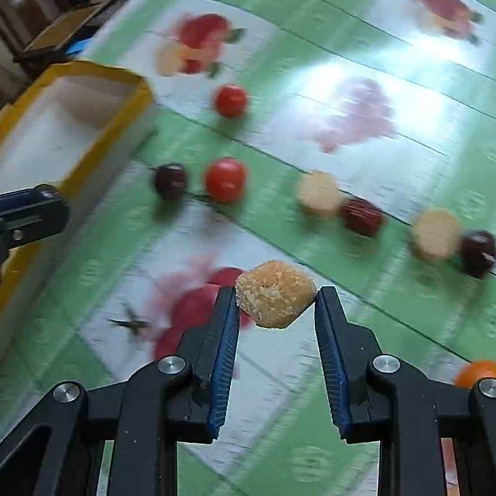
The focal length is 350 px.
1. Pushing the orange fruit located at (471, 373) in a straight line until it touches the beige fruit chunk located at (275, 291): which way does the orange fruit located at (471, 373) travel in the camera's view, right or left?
Left.
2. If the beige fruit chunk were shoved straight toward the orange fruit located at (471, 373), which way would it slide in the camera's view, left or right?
Right.
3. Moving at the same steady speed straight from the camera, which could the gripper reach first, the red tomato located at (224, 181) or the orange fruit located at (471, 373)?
The orange fruit.
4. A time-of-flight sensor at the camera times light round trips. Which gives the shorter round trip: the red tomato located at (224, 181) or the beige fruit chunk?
The beige fruit chunk.
